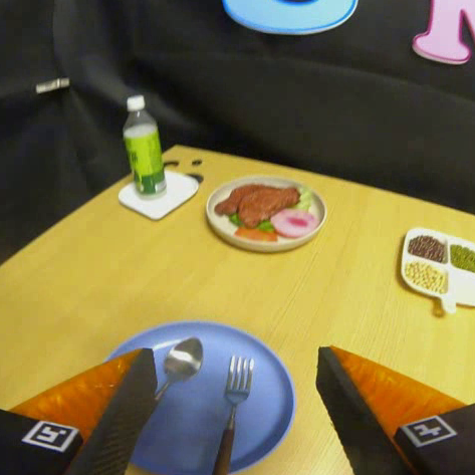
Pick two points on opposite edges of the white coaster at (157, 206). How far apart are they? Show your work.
Real size: about 15.2 cm
Opposite edges: (124, 205), (198, 184)
Size in the image = sqrt((198 - 124)^2 + (205 - 184)^2) = 77 px
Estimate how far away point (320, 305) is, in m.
0.393
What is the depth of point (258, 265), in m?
0.460
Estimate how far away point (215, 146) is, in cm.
82.6
